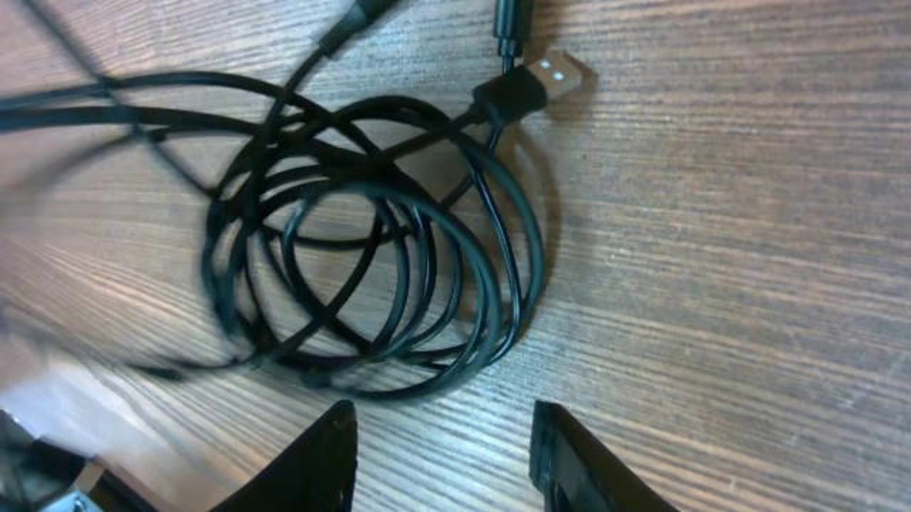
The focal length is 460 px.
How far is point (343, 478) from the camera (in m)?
0.083
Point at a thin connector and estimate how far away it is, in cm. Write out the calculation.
Position in the image: (520, 91)
Edges: (479, 112), (574, 65)
Size in pixels = sqrt((574 - 479)^2 + (112 - 65)^2) = 106 px
Real size ≈ 3.0 cm
Depth = focal length * real size / size in pixels = 460 * 3.0 / 106 = 13.0 cm
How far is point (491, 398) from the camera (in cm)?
17.6
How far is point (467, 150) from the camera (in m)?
0.147
